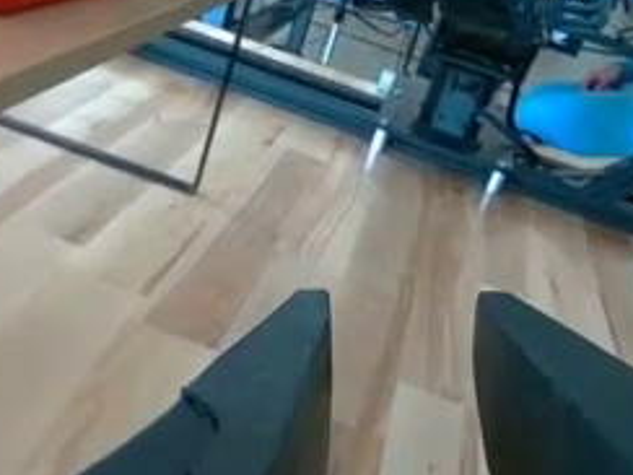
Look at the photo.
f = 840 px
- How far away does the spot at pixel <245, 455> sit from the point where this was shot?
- 65 mm from the camera.
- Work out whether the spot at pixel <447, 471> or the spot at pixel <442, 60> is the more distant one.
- My answer is the spot at pixel <442, 60>.
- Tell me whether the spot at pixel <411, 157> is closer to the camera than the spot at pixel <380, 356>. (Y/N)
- N
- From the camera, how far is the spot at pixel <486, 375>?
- Roughly 98 mm from the viewpoint.
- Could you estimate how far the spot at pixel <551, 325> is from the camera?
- I'd estimate 94 mm.
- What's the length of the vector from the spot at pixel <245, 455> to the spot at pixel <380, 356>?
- Roughly 385 mm in a straight line.
